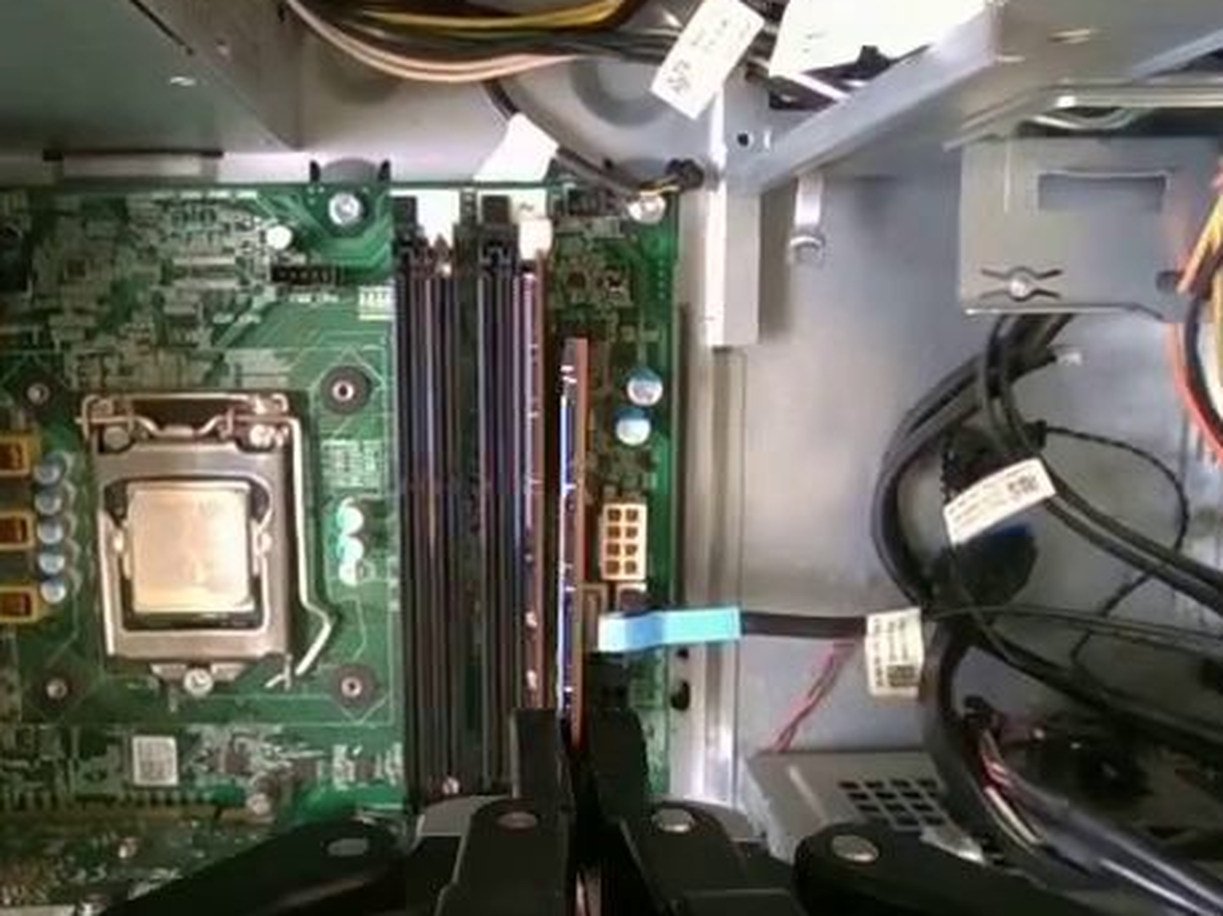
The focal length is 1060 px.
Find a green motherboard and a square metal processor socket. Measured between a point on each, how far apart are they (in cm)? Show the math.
Green motherboard: pixel (78, 425), depth ≈ 25.7 cm
Square metal processor socket: pixel (185, 530), depth ≈ 25.7 cm
Difference in the image plane ≈ 3.7 cm
Depth difference = 25.7 - 25.7 = 0.0 cm
Distance = sqrt(difference in the image plane^2 + depth difference^2) = sqrt(3.7^2 + 0.0^2) = 3.7 cm
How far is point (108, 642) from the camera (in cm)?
26.1
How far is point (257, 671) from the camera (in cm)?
26.7
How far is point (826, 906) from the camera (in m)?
0.106
